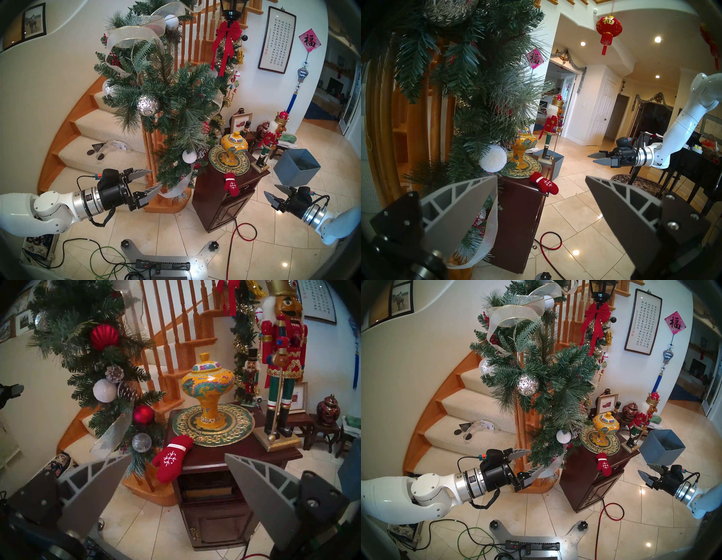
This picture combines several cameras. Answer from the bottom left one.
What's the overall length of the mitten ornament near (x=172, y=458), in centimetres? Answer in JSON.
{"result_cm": 12.2}
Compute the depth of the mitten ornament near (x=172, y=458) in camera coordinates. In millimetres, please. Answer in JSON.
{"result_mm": 298}
